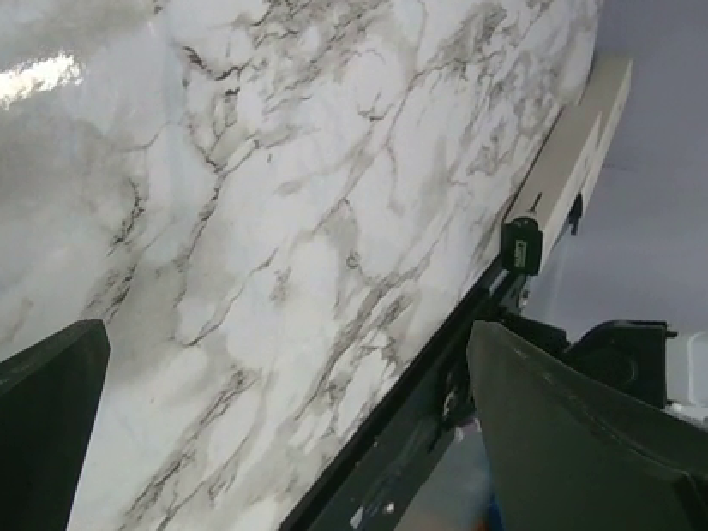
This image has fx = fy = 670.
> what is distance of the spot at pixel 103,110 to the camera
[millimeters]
167 mm
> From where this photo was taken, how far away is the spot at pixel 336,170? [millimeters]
284 mm
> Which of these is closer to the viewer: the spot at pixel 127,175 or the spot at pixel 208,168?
the spot at pixel 127,175
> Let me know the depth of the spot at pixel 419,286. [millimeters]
423 mm
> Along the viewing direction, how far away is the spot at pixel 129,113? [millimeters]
174 mm
